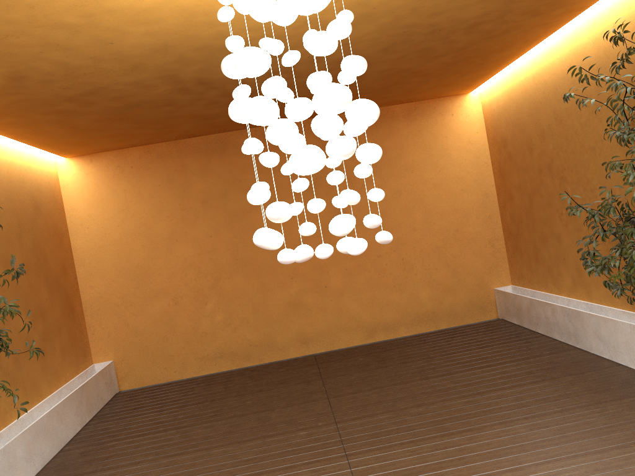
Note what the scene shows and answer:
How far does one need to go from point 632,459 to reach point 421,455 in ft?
4.04

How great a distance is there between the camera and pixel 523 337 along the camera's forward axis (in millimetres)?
6095

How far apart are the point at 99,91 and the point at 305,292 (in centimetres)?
364

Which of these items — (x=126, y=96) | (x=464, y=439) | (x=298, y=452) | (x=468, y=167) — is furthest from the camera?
(x=468, y=167)

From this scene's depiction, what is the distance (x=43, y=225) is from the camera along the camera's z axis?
20.1ft

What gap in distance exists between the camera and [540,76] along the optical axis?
223 inches

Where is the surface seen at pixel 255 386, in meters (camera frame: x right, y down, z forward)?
(-0.67, 1.62, 6.01)

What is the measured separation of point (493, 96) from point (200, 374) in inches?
200

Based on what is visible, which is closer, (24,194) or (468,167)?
(24,194)

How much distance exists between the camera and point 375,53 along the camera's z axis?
4728 mm

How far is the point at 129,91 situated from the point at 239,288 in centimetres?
314

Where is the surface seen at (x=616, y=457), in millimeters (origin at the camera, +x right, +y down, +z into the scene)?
(1726, 1271, 3179)

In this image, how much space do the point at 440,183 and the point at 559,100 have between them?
2069mm

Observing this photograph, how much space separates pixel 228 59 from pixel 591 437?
10.3 ft

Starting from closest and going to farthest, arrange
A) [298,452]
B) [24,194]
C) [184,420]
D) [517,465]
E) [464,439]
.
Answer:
1. [517,465]
2. [464,439]
3. [298,452]
4. [184,420]
5. [24,194]

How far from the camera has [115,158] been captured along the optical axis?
6.91 metres

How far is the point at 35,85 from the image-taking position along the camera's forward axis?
4.02m

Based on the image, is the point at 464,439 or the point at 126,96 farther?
the point at 126,96

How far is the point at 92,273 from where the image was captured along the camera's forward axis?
22.6 ft

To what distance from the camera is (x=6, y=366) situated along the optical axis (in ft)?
15.9

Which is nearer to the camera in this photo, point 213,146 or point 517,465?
point 517,465

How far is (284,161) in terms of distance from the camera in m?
7.07

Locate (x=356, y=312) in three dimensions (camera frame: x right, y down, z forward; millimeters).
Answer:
(513, 973, 7158)
